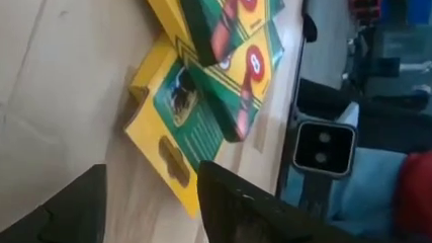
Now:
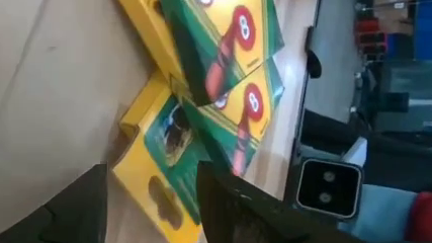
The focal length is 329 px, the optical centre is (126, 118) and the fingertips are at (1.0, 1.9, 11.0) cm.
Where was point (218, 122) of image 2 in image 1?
[222, 82]
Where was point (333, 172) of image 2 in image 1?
[328, 133]
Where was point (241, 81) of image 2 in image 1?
[244, 42]
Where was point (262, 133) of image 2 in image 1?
[263, 93]
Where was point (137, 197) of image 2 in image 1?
[148, 155]
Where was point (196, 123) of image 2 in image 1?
[202, 84]
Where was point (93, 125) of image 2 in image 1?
[104, 88]
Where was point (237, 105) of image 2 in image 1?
[240, 67]
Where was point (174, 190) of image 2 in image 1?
[181, 150]
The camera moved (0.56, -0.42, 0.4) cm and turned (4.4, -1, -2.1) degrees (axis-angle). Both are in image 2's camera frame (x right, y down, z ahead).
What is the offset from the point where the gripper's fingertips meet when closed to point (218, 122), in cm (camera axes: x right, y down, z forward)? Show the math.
Match in image 1: (222, 82)
Lens distortion: small
Corrected for the turn = (222, 82) rotated by (-4.4, 1, 2.1) degrees = (229, 111)
Shift in x = 229 - 218 = 11 px
Pixels from centre = 229 - 126 = 103 px
Depth = (focal length * move right - pixels from centre * move ahead) / shift = (329 * 0.56 - 103 * 0.4) / 11 = (184.24 - 41.2) / 11 = 143.04 / 11 = 13.0 cm
Right of the camera = (x - centre x) * depth / focal length = (218 - 126) * 13.0 / 329 = 3.6 cm
Down from the camera = (y - centre y) * depth / focal length = (122 - 118) * 13.0 / 329 = 0.2 cm
Offset = (right, down, depth) - fingertips = (3.6, 0.2, 13.0) - (1.0, 1.9, 11.0) = (2.6, -1.7, 2.0) cm
If I closed now, would that point be between the fingertips? no
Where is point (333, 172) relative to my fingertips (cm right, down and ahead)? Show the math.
Match in image 1: (328, 133)
Lens distortion: small
Corrected for the turn = (328, 133) rotated by (-4.4, 1, 2.1) degrees = (336, 166)
Shift in y = 166 - 172 = -6 px, too small to triangulate
Depth by eye: about 27.1 cm
Right of the camera: about 17.2 cm
Down from the camera: about 4.5 cm
Offset = (right, down, depth) - fingertips = (17.2, 4.5, 27.1) - (1.0, 1.9, 11.0) = (16.2, 2.6, 16.1) cm
If I closed now, would that point be between the fingertips? no
